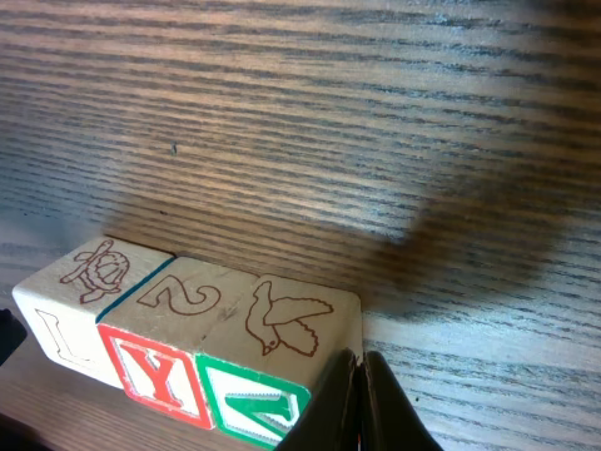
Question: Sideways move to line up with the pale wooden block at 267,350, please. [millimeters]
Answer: Left by 20 millimeters

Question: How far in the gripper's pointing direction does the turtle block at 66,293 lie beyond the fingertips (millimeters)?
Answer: Roughly 17 millimeters

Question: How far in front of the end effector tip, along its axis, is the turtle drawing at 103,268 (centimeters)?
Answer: Roughly 2.7 centimeters

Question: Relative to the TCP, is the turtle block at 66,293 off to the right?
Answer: Nope

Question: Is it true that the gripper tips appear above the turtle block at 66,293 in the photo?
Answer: Nope

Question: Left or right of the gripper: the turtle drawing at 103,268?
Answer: Left

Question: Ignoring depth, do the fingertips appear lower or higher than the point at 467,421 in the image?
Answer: Higher

